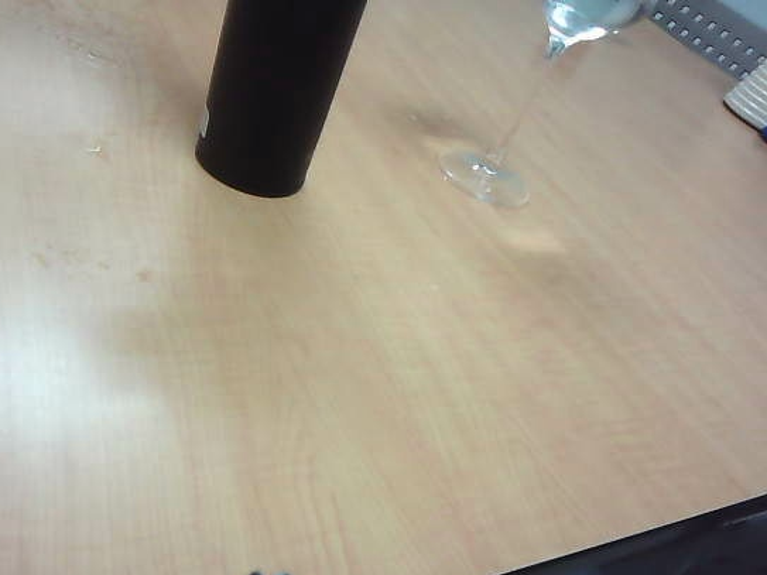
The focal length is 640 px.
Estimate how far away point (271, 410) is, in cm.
26.4
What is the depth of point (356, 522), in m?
0.240
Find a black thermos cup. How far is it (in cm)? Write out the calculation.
Pixel: (283, 48)
Endpoints: (212, 73), (331, 102)
Span in pixels = sqrt((331 - 212)**2 + (102 - 73)**2) = 122 px
True span ~ 6.4 cm
Distance from the camera = focal length * true span / span in pixels = 640 * 6.4 / 122 = 33.6 cm
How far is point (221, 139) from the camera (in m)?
0.349
